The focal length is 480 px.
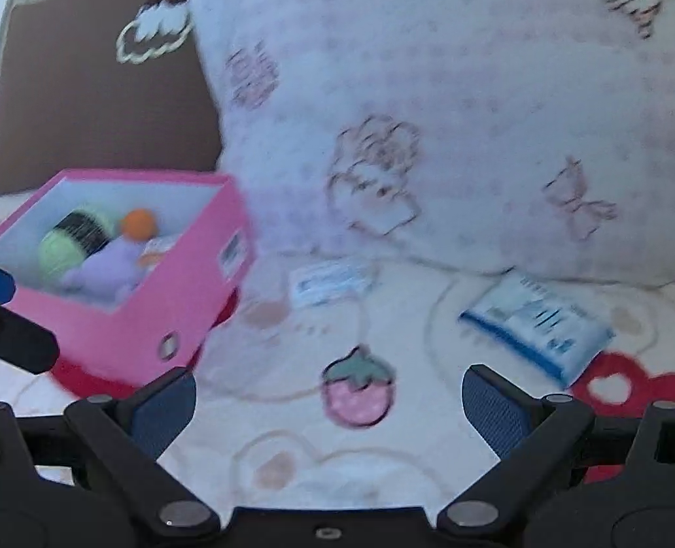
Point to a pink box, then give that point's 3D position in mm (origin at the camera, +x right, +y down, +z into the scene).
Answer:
(150, 328), at (-158, 46, 388)

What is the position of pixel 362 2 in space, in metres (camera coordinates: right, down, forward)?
(0.027, -0.283, 0.453)

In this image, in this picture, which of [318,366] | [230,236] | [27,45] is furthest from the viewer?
[27,45]

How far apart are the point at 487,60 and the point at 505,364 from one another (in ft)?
0.94

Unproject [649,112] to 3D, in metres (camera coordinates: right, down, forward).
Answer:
(0.293, -0.149, 0.370)

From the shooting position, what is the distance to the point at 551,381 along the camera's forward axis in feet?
1.25

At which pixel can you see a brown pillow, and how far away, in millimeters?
(97, 99), 652 millimeters

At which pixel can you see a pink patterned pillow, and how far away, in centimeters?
(496, 106), 43.1 centimeters

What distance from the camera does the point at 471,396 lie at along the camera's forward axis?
0.13 metres

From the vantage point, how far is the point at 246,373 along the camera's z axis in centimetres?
43.6

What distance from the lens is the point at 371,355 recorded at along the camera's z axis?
1.414ft

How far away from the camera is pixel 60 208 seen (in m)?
0.58

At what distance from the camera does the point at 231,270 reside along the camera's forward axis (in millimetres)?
500

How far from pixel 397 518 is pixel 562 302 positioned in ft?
1.36

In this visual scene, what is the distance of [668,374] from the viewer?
352 millimetres

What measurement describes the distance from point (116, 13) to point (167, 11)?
0.12 meters

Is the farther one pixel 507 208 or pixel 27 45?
pixel 27 45

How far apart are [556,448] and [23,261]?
63.5 cm

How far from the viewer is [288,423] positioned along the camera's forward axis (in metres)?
0.39

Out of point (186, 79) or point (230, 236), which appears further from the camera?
point (186, 79)

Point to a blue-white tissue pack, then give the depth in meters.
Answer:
(539, 324), 0.400 meters

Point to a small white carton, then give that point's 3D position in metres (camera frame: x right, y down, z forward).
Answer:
(329, 282), at (-0.007, 0.008, 0.479)
